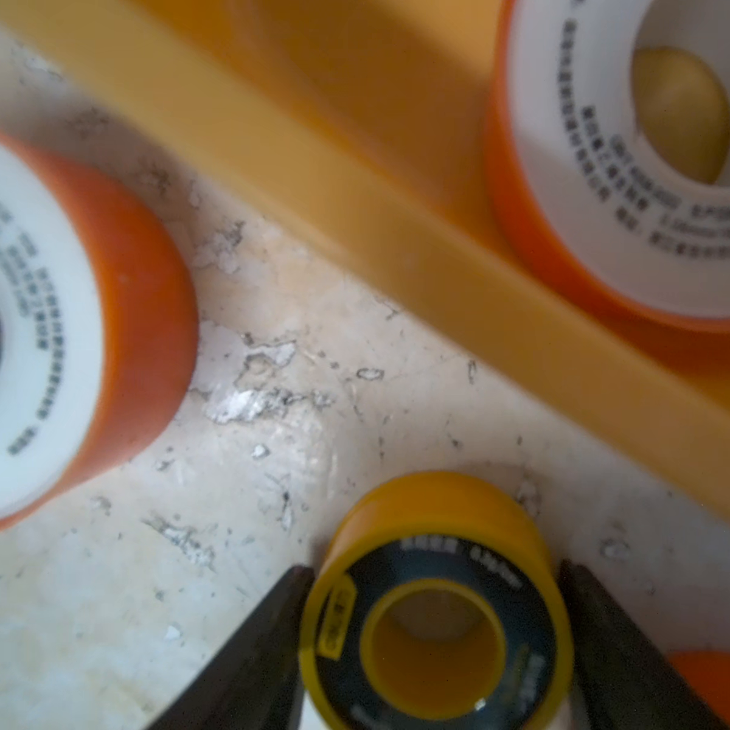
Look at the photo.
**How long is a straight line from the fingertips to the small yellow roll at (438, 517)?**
2.9 centimeters.

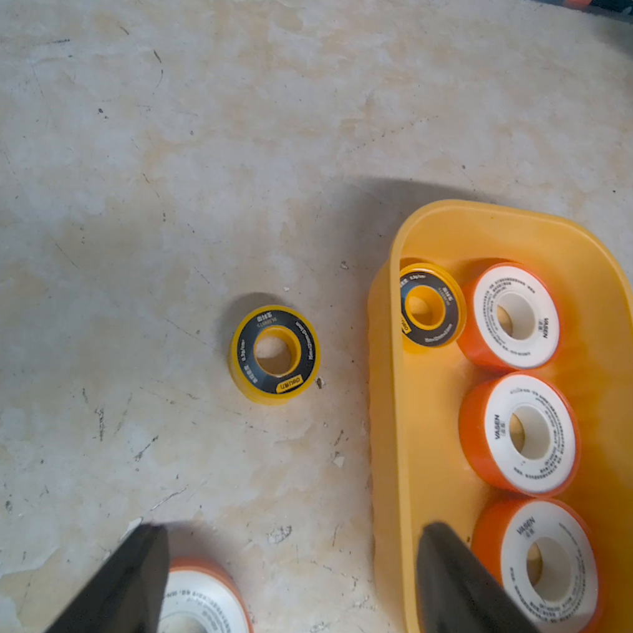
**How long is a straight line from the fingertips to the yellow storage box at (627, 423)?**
24.7 centimeters.

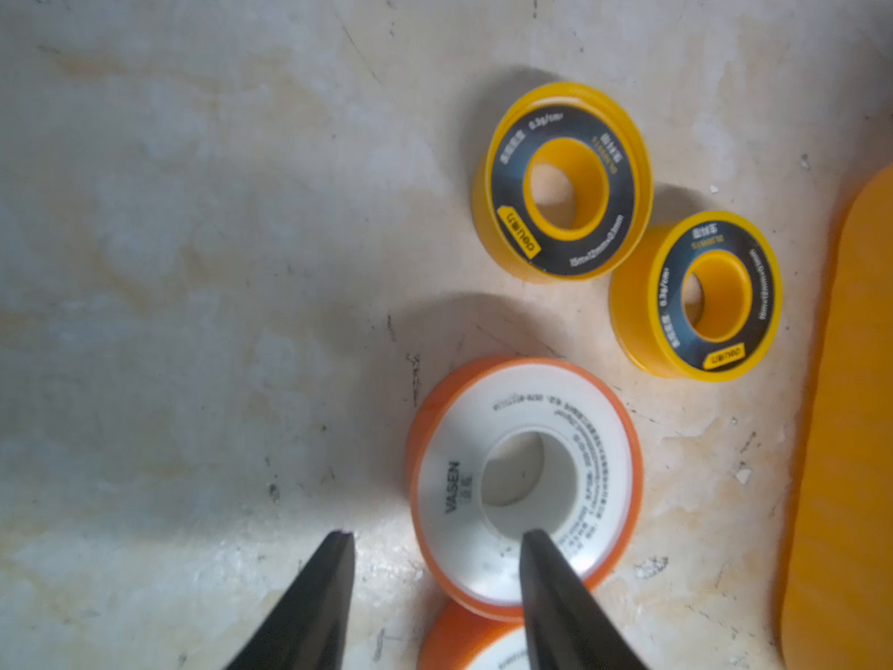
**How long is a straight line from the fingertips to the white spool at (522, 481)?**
4.8 centimeters.

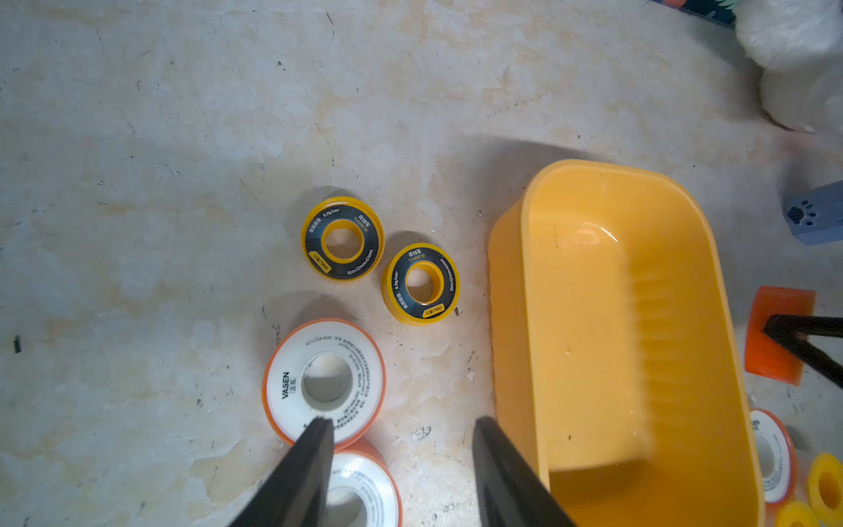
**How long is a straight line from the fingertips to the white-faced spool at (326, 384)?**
12.2 centimeters.

